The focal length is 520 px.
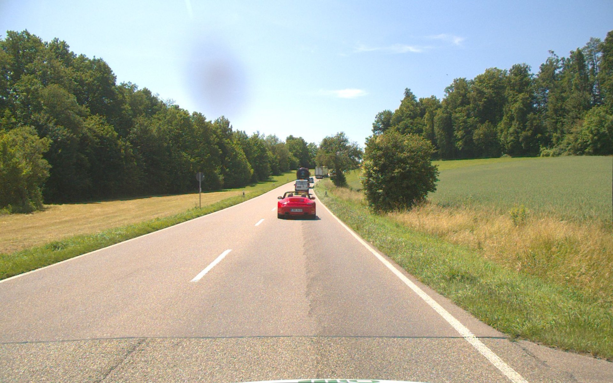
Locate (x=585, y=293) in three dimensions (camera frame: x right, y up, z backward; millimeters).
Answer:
(5202, -1895, -9780)

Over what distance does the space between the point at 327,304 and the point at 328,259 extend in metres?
4.30

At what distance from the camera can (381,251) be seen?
41.1 feet

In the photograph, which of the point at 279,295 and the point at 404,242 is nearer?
the point at 279,295

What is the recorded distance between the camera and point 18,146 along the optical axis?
49172mm

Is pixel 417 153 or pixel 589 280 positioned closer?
pixel 589 280

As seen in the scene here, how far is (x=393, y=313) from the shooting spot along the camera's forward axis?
21.1 ft

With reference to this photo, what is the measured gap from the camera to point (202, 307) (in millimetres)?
6600

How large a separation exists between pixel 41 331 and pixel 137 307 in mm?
1264

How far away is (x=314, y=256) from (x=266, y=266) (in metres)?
1.81

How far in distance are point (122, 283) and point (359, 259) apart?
16.3 feet

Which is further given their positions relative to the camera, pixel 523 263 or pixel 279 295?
pixel 523 263

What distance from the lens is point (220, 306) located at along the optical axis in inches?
264

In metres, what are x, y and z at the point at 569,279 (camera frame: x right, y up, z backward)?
(5.50, -1.85, -11.01)

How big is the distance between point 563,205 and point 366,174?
12281 mm

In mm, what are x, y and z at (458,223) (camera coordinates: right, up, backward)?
(6107, -1394, -21333)

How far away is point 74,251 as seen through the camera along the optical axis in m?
12.7

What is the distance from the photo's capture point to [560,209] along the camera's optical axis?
25.9m

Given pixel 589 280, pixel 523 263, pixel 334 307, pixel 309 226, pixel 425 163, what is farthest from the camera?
pixel 425 163

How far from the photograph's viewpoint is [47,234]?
25.6 m

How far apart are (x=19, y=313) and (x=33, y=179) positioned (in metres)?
49.5

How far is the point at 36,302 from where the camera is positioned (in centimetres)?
734

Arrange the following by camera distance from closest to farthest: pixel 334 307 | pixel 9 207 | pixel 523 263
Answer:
pixel 334 307
pixel 523 263
pixel 9 207
